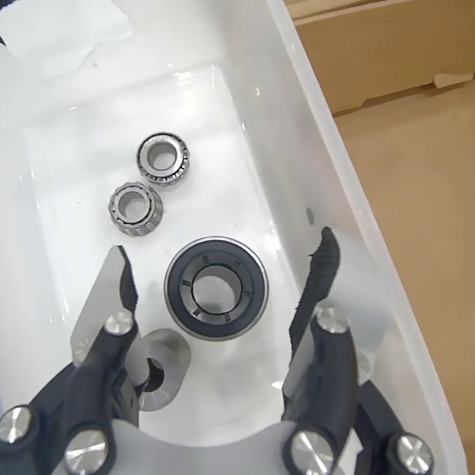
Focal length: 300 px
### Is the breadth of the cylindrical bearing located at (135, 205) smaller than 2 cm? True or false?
False.

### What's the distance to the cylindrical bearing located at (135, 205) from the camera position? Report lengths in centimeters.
22.0

